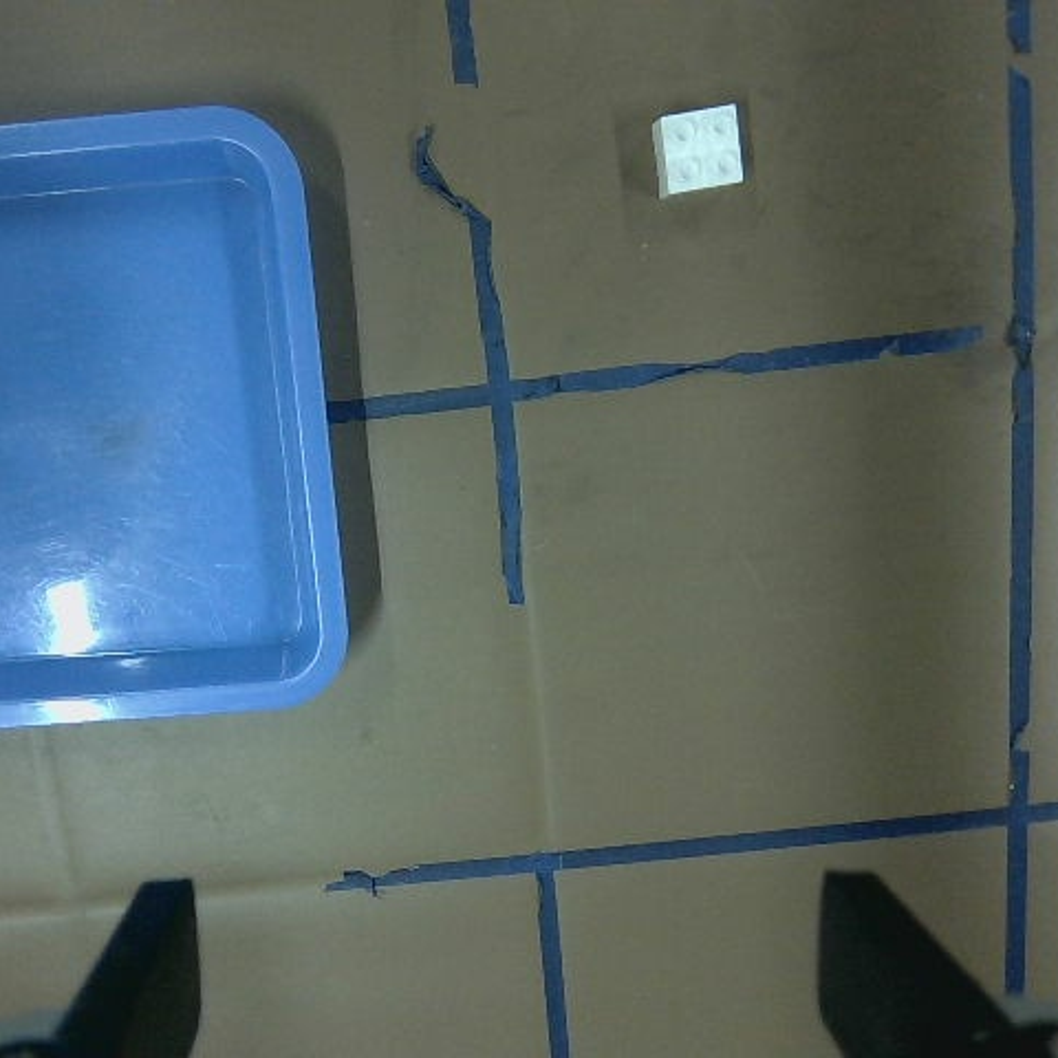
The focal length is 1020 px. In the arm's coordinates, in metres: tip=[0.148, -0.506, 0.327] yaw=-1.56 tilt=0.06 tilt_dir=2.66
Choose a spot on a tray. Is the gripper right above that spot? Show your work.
Tray: pixel (27, 472)
Spot straight below the gripper: (473, 547)
Error right in the image: about -0.211 m
Error up in the image: about 0.039 m
Image right, in the arm's axes = (cos(yaw), sin(yaw)) = (cos(-1.56), sin(-1.56)) = (0.011, -1.000)
Image up, in the arm's axes = (-sin(yaw), cos(yaw)) = (1.000, 0.011)
Move = error right * image right + error up * image up = -0.211 * (0.011, -1.000) + 0.039 * (1.000, 0.011) = (0.037, 0.211) m
New position = tip + move = (0.148, -0.506) + (0.037, 0.211) = (0.185, -0.295) m
Length of the move = sqrt(0.037^2 + 0.211^2) = 0.214 m
Lined up (within 0.02 m)? 0.214 >= 0.02, so no
